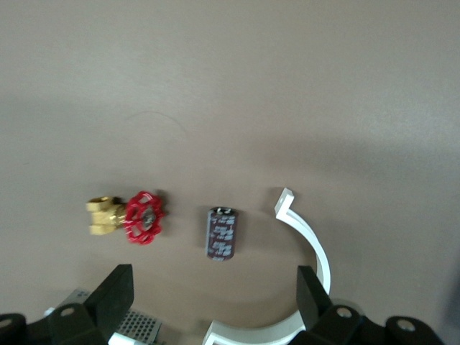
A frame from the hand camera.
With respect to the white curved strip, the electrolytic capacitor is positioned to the left in the frame.
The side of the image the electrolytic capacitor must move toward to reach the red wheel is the left.
